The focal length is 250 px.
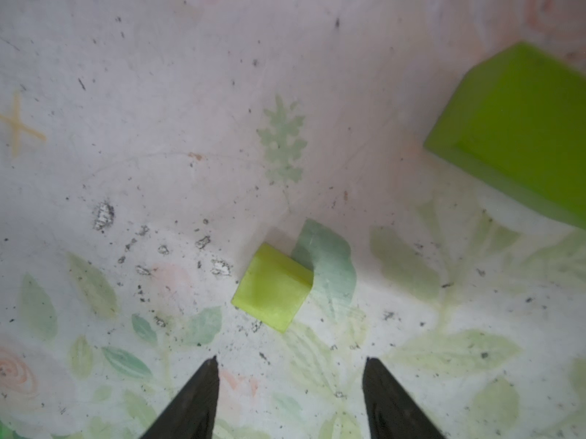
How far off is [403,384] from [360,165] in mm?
116

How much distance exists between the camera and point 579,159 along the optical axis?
73 millimetres

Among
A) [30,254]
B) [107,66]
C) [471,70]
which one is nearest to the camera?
[471,70]

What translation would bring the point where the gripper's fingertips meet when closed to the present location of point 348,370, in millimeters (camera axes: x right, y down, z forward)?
(33, 26, 45)

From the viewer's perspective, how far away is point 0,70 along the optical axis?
0.401 ft

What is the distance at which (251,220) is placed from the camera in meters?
0.12

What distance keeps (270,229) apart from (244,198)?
0.02 m

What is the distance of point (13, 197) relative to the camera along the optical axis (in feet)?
0.46

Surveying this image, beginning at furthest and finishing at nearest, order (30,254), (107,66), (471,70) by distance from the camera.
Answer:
(30,254), (107,66), (471,70)

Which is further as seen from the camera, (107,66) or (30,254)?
(30,254)

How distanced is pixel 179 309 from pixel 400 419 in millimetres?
125

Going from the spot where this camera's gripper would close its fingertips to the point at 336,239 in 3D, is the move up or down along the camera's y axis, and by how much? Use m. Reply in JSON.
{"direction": "up", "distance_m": 0.046}

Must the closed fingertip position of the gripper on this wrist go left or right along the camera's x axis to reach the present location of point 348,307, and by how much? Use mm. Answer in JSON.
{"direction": "right", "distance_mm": 30}

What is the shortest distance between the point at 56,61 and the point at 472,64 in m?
0.18

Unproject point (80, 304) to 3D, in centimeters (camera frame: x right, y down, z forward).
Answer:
(-13.5, 5.0, 15.2)

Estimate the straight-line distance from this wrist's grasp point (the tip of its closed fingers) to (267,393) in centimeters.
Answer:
7.5

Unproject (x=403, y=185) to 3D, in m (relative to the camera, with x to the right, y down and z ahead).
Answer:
(0.049, -0.014, 0.110)

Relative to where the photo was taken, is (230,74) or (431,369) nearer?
(230,74)

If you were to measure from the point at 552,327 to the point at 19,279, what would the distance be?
301mm

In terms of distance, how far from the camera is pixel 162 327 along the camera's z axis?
0.484ft

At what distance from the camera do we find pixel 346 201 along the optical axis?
115 millimetres

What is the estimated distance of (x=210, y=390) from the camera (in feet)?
0.26

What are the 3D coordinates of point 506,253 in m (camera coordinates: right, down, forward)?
(0.096, 0.014, 0.111)

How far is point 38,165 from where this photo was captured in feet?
0.43

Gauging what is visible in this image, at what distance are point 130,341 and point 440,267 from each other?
186 mm

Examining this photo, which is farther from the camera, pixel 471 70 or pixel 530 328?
pixel 530 328

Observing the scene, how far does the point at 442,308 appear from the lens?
121mm
